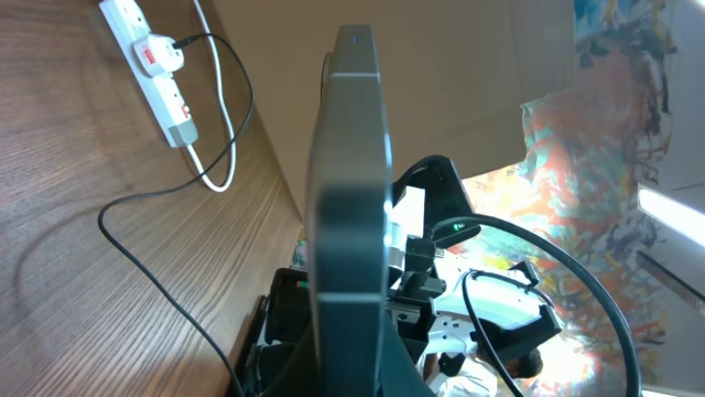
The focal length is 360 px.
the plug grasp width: 4.7 cm
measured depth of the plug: 46.4 cm
